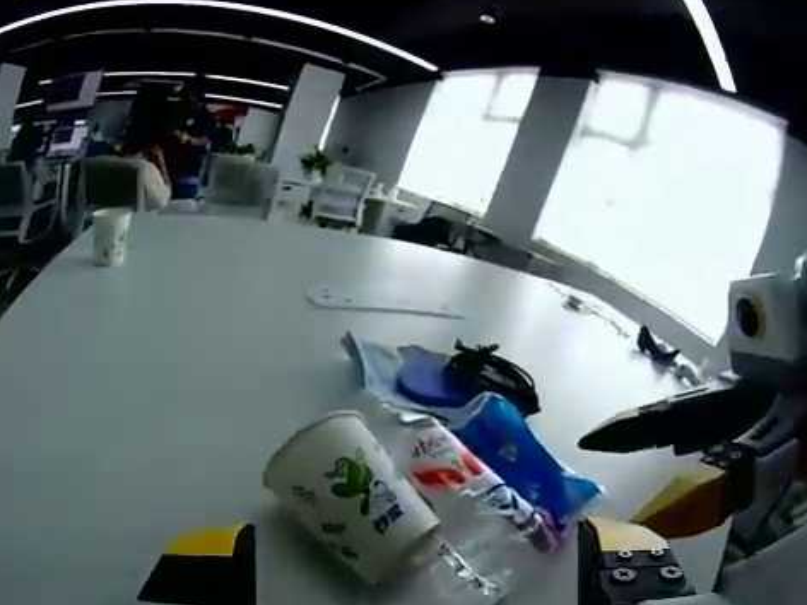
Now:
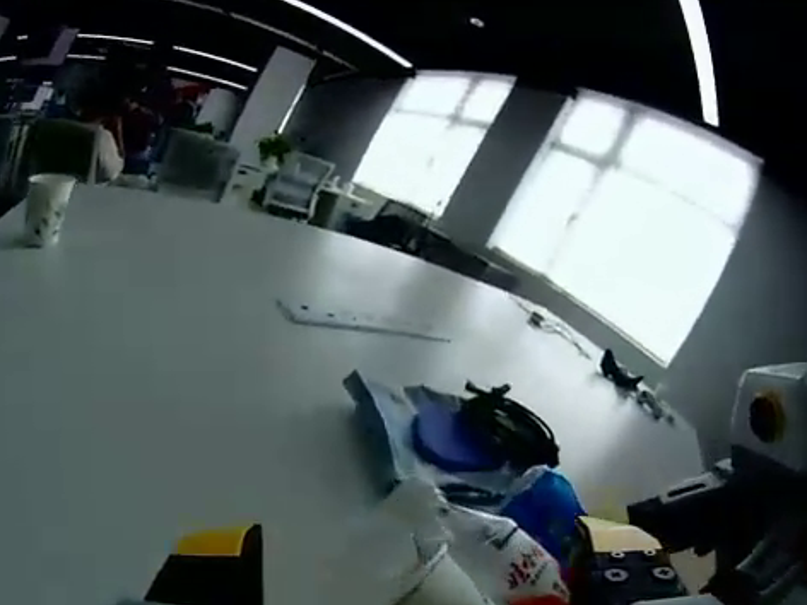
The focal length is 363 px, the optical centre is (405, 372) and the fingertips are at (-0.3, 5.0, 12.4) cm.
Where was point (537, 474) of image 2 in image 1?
[485, 398]
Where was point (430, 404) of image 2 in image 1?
[418, 358]
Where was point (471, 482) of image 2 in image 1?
[439, 413]
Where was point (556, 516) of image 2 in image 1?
[505, 440]
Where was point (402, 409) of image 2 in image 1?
[392, 362]
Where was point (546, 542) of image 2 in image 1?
[492, 462]
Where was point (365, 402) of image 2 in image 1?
[354, 355]
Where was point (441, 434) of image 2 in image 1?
[420, 378]
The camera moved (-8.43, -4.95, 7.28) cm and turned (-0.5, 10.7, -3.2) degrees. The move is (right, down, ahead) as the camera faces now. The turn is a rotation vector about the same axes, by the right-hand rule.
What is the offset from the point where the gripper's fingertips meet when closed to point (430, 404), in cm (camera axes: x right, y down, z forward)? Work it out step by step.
In image 1: (418, 358)
Lens distortion: small
Without the rotation = (418, 358) rotated by (0.5, -10.7, 3.2) degrees = (351, 353)
Shift in x = 351 - 430 = -79 px
Pixels from centre = 351 - 405 = -54 px
Depth = (focal length * move right - pixels from centre * move ahead) / shift = (363 * (-8.43) - (-54) * 7.28) / (-79) = (-3060.09 - (-393.12)) / (-79) = -2666.97 / (-79) = 33.8 cm
Right of the camera = (x - centre x) * depth / focal length = (430 - 405) * 33.8 / 363 = 2.3 cm
Down from the camera = (y - centre y) * depth / focal length = (404 - 372) * 33.8 / 363 = 3.0 cm
Offset = (right, down, depth) - fingertips = (2.3, 3.0, 33.8) - (-0.3, 5.0, 12.4) = (2.6, -2.0, 21.4) cm
Between the fingers? no
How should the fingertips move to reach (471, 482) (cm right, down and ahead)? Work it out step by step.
In image 1: (439, 413)
Lens distortion: small
Without the rotation = (439, 413) rotated by (0.5, -10.7, 3.2) degrees = (369, 410)
Shift in x = 369 - 471 = -102 px
Pixels from centre = 369 - 405 = -36 px
Depth = (focal length * move right - pixels from centre * move ahead) / shift = (363 * (-8.43) - (-36) * 7.28) / (-102) = (-3060.09 - (-262.08)) / (-102) = -2798.01 / (-102) = 27.4 cm
Right of the camera ~ 5.2 cm
Down from the camera ~ 8.7 cm
Offset = (right, down, depth) - fingertips = (5.2, 8.7, 27.4) - (-0.3, 5.0, 12.4) = (5.5, 3.7, 15.0) cm
Between the fingers? no
